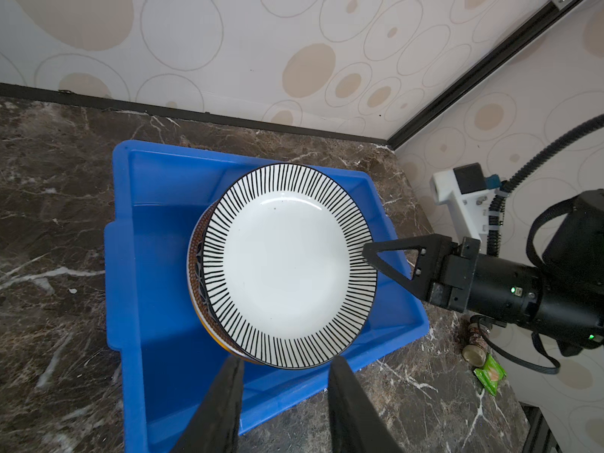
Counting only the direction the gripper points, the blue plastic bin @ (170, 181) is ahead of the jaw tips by 0.22 meters.
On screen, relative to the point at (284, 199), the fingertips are lower.
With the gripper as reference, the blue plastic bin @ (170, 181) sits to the left.
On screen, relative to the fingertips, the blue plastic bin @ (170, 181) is higher.
